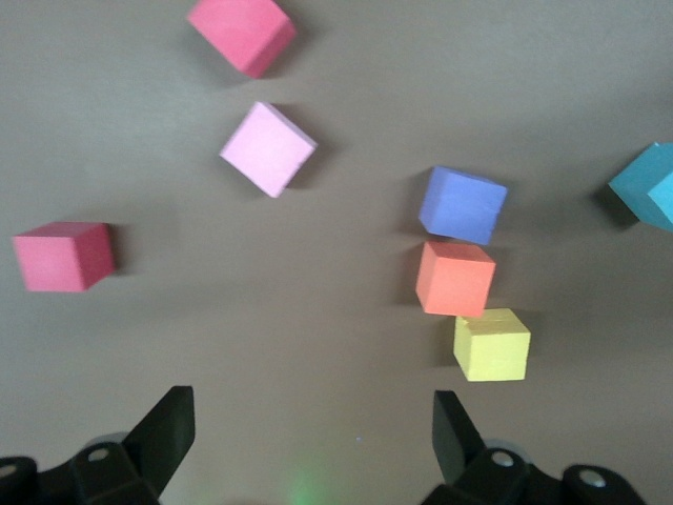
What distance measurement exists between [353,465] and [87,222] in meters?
0.457

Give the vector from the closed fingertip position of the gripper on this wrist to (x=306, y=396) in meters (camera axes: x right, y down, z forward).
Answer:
(-0.032, 0.116, 0.359)

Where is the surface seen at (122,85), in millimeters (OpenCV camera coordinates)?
(-217, -171, 404)

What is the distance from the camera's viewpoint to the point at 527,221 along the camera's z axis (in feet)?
1.462

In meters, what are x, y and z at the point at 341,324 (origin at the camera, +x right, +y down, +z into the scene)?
(0.002, 0.081, 0.489)

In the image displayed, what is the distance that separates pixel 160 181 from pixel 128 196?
4.0cm

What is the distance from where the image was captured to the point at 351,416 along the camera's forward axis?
533 millimetres

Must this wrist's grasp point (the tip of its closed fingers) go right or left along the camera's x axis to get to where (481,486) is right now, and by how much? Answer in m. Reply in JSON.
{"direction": "right", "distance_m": 0.043}

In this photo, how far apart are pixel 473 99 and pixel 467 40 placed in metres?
0.054

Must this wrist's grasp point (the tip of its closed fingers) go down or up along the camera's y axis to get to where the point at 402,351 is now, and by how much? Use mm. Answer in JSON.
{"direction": "down", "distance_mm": 54}

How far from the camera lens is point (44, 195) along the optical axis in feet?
1.449

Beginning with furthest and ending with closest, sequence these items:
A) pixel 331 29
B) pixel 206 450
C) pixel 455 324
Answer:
pixel 206 450
pixel 455 324
pixel 331 29

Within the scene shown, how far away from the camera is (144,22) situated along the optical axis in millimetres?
386

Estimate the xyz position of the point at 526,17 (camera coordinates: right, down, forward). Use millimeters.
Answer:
(176, -226, 381)

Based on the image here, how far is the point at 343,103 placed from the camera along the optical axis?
0.409 metres

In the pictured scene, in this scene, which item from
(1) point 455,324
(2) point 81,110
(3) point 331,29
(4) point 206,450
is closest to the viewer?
(3) point 331,29

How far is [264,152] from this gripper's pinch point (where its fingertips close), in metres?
0.262

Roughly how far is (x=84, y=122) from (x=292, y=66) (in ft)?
0.731

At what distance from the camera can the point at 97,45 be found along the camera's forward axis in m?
0.393

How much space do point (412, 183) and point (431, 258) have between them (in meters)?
0.083

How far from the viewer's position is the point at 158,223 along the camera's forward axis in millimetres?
451

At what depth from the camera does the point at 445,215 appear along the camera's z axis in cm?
38.5

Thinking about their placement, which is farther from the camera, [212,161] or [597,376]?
[597,376]

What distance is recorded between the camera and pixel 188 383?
519 mm

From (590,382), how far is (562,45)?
39.6 centimetres

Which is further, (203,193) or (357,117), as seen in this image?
(203,193)
